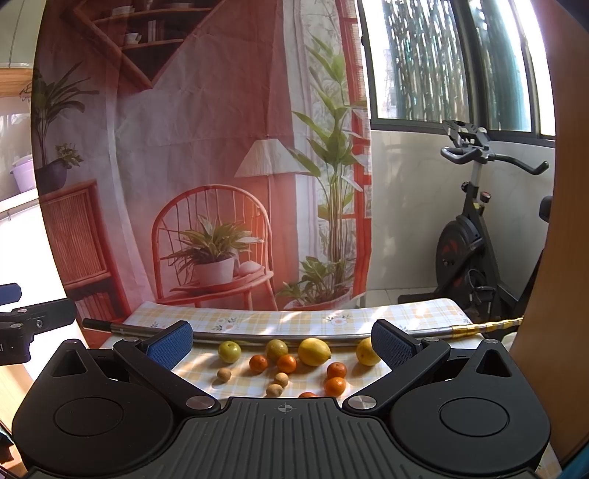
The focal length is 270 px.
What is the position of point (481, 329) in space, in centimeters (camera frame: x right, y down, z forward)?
(45.7, 16.4, 49.3)

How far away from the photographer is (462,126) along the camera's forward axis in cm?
102.6

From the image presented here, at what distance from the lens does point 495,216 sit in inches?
43.10

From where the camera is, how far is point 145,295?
2.662ft

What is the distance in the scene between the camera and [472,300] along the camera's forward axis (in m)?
0.786

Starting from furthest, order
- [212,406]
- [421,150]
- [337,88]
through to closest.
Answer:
[421,150]
[337,88]
[212,406]

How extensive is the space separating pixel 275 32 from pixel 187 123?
0.461 meters

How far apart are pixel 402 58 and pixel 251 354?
1.778m

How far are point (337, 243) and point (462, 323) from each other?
0.638 meters

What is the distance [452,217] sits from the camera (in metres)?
1.423

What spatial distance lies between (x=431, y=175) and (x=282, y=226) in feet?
3.347

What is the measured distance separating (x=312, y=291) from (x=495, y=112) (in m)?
1.591

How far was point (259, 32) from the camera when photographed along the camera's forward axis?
0.690 m

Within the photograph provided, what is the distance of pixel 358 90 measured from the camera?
0.937m

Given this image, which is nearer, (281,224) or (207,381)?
(207,381)

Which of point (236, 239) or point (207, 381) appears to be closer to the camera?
point (207, 381)

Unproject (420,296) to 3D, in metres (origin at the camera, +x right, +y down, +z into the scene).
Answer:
(0.822, 0.233, 1.477)

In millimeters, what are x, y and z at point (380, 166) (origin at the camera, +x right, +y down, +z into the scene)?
(551, -508, 1407)

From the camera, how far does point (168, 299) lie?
858 mm

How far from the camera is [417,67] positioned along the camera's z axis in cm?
124.6

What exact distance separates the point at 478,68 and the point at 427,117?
570mm

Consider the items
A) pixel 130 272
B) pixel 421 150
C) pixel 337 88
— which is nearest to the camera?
pixel 130 272
